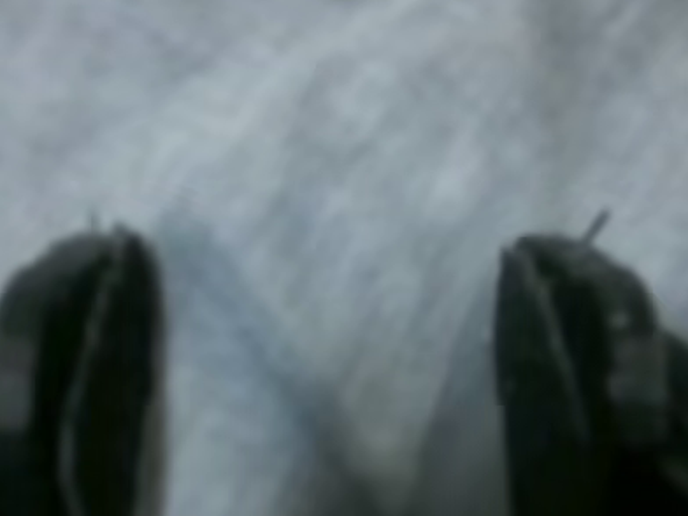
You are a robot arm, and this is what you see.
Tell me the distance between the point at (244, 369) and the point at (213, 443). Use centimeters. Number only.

1.0

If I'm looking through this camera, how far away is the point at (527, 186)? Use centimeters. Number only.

12.1

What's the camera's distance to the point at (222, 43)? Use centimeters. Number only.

12.0

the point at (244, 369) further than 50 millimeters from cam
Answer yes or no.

yes

